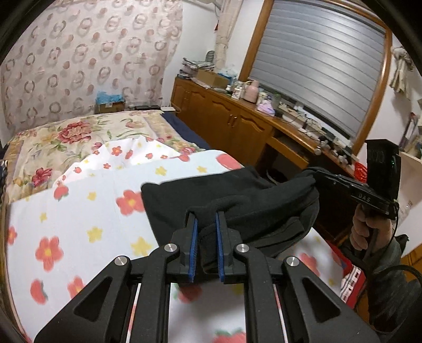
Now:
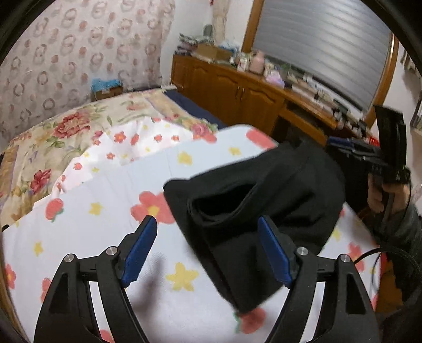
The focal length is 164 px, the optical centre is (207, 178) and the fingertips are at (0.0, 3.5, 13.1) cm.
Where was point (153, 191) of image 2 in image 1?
[134, 190]
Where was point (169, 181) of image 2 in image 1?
[144, 183]
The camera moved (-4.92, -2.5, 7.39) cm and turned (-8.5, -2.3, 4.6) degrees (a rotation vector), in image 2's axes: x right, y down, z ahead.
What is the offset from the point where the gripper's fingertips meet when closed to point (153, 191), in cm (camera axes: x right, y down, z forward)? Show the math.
Same point in image 1: (134, 190)
Lens distortion: too large to triangulate
Depth by eye ≈ 19.5 cm
Right of the camera ≈ -6.6 cm
Down from the camera ≈ 1.7 cm
From the fingertips = (right, down, depth) − fingertips = (-6.6, 1.7, 19.5) − (0.0, 3.5, 13.1) = (-6.6, -1.8, 6.4) cm
Between the fingers? no
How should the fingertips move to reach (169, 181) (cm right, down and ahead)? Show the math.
Same point in image 1: (144, 183)
Lens distortion: too large to triangulate
Depth by eye ≈ 19.3 cm
Right of the camera = (x − centre x) × depth ÷ focal length = (169 − 207) × 19.3 ÷ 164 = -4.5 cm
Down from the camera = (y − centre y) × depth ÷ focal length = (181 − 178) × 19.3 ÷ 164 = 0.4 cm
From the fingertips = (right, down, depth) − fingertips = (-4.5, 0.4, 19.3) − (0.0, 3.5, 13.1) = (-4.5, -3.1, 6.2) cm
Between the fingers? no
